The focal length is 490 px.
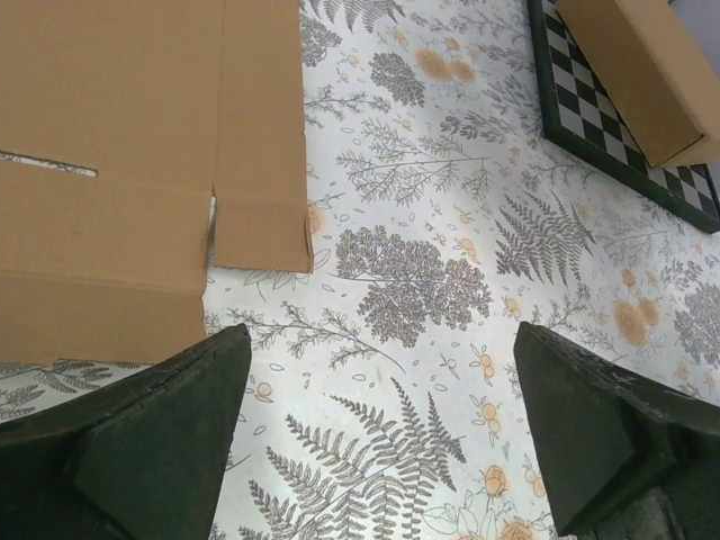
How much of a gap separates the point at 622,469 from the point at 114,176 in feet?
0.917

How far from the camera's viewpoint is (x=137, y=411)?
8.4 centimetres

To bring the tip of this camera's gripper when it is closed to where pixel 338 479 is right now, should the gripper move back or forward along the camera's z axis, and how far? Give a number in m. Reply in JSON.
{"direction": "forward", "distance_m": 0.111}

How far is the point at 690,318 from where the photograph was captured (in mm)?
500

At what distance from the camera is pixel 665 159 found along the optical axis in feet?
1.800

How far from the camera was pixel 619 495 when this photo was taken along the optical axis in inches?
3.11

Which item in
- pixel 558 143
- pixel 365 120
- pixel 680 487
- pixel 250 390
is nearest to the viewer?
pixel 680 487

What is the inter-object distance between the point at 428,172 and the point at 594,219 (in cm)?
21.3

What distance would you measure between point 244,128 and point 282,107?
35 millimetres

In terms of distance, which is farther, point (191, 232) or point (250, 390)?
point (191, 232)

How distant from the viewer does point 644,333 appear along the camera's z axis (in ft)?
1.473

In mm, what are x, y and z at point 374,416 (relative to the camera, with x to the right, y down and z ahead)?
(9, 87, 286)

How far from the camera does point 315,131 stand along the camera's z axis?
362 mm

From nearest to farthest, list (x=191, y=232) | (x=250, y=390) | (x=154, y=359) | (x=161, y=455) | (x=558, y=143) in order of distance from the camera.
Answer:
(x=161, y=455) < (x=154, y=359) < (x=250, y=390) < (x=191, y=232) < (x=558, y=143)

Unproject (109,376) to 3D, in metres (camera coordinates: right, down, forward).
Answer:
(-0.117, 0.050, 0.233)

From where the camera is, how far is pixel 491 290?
377 mm

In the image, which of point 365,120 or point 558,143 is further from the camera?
point 558,143

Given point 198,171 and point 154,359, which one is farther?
point 198,171

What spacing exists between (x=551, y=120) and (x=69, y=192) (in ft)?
1.463

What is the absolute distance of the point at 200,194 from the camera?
294 millimetres

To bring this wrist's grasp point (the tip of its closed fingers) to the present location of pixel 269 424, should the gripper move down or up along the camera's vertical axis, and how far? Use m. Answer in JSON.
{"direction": "down", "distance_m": 0.061}

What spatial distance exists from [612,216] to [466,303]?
0.872 feet

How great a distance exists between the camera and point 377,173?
0.373 metres

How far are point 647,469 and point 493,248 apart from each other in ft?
1.112

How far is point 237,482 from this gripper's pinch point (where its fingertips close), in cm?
13.9

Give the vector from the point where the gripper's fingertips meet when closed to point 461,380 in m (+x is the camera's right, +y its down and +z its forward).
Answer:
(0.062, 0.055, 0.177)

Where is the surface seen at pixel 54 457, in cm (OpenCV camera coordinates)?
(-4.0, 2.4, 6.5)
